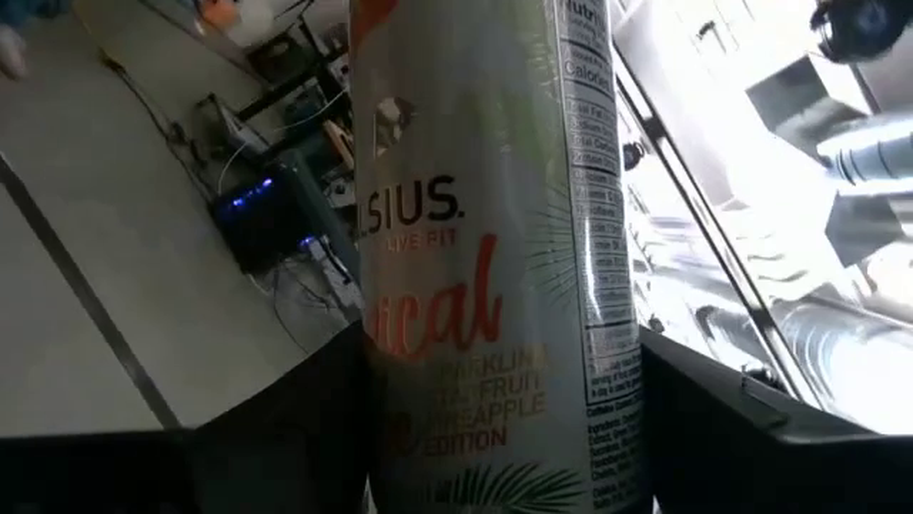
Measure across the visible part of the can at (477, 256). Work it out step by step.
Real size ≈ 4.9 cm
Edges: (361, 263), (626, 248)
Apparent size = √((626 - 361)² + (263 - 248)²) = 265 px
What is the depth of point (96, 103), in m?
2.208
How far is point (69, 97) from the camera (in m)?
2.058
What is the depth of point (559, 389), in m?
0.072
